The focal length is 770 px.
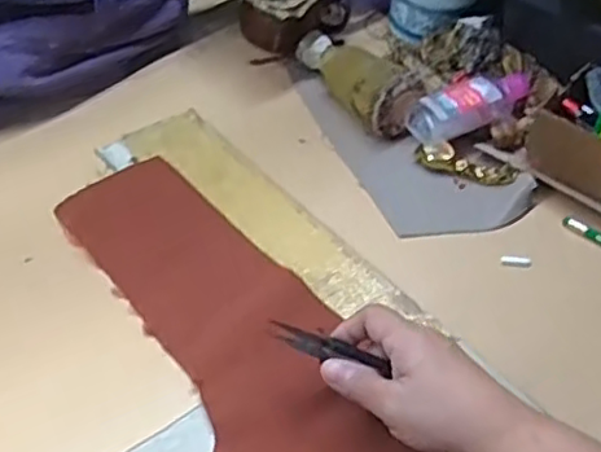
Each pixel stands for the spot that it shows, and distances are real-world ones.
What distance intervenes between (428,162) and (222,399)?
0.275 metres

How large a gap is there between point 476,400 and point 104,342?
238mm

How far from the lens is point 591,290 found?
561 mm

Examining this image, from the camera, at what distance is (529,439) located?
14.16 inches

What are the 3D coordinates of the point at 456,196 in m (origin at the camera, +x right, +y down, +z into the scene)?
(0.125, -0.024, 0.614)

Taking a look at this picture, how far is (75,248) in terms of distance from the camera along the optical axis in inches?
21.19

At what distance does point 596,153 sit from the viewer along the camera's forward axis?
22.72 inches

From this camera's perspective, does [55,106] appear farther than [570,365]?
Yes

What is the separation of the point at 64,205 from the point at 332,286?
0.683ft

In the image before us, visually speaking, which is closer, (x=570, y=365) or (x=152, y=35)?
(x=570, y=365)

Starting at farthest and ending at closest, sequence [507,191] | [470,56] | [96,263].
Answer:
1. [470,56]
2. [507,191]
3. [96,263]

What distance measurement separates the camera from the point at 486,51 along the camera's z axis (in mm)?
668

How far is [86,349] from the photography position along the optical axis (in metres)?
0.480

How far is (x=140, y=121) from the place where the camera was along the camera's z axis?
0.653 m

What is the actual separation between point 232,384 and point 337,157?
237mm

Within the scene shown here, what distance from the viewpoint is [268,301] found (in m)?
0.508

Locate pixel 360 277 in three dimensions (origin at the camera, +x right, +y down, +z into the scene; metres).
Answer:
(0.042, 0.036, 0.535)

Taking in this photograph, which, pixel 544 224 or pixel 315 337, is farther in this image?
pixel 544 224

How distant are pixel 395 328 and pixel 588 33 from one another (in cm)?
36.0

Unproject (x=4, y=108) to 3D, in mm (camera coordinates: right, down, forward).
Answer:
(-237, -94, 618)

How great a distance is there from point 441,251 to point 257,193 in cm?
14.5

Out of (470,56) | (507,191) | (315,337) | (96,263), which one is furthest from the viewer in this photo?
(470,56)

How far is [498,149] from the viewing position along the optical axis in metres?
0.625
